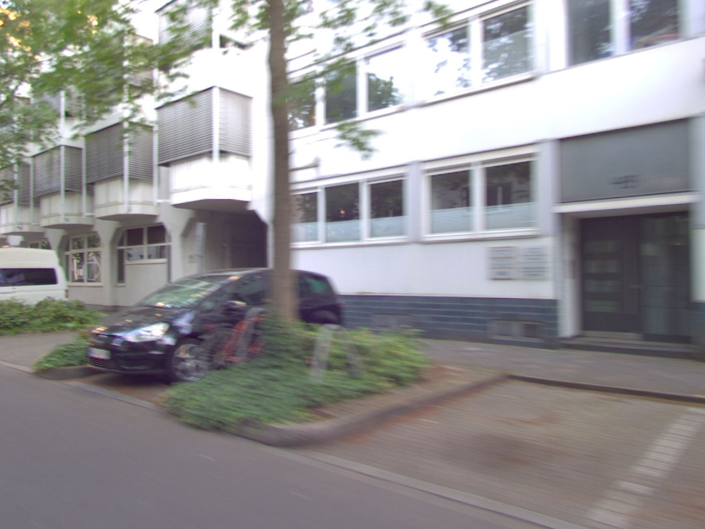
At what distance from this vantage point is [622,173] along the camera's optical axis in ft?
31.2

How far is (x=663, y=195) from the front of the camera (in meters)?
9.07

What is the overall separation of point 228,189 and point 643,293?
9975 millimetres

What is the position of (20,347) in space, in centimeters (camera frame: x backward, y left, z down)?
(-1168, 737, 179)

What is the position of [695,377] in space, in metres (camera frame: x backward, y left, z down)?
(-7.72, -4.59, 1.48)

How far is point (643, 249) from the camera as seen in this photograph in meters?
10.3

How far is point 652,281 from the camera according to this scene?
1016cm

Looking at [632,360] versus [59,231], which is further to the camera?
[59,231]

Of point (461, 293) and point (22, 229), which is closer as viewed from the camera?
point (461, 293)

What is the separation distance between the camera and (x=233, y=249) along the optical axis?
717 inches

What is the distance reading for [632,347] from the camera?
30.8 ft

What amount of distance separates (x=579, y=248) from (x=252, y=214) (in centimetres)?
1065

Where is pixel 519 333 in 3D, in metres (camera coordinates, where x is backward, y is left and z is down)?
(-10.54, -3.10, 1.25)

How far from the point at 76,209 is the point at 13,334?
820cm

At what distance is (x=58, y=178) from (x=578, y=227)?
18480 millimetres

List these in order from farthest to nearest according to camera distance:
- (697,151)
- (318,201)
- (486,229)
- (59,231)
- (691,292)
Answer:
(59,231) → (318,201) → (486,229) → (691,292) → (697,151)

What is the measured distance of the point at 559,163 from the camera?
10.1 metres

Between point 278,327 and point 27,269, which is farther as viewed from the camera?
point 27,269

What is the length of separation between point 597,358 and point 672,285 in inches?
80.6

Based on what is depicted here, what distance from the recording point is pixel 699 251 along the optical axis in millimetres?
8977

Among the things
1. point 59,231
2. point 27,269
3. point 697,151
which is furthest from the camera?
point 59,231

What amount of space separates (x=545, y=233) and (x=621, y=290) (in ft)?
5.75

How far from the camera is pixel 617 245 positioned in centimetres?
1055
